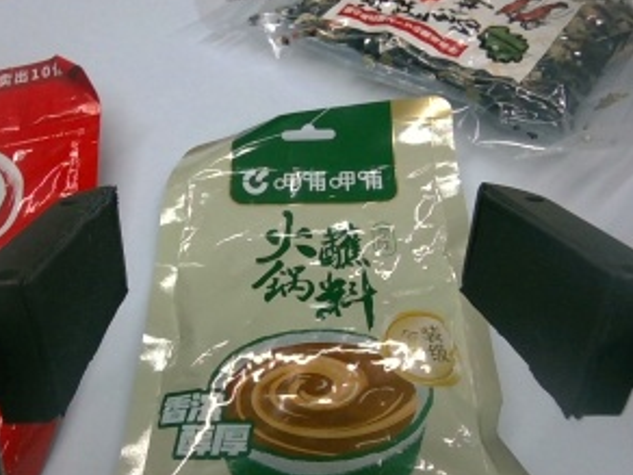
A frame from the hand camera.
From the camera, how far is the surface at (139, 237)? No need to be exact. Spell it out.
Twenty centimetres.
Is the camera closer to the surface at (185, 289) than to the surface at (265, 24)?
Yes.
Which sits closer to the camera, the surface at (50, 137) or the surface at (408, 371), in this frame?
The surface at (408, 371).
If I'm looking through this camera, how far away is the surface at (380, 343)? No need to be exact. Spell it out.
Sixteen centimetres.
Tell me the distance from the viewpoint to the surface at (35, 369). No need to be exact. Spell it out.
Seven centimetres.
How far is the surface at (380, 343) located from the surface at (50, 137)? No need to be exact. Spell it out.
Seventeen centimetres.
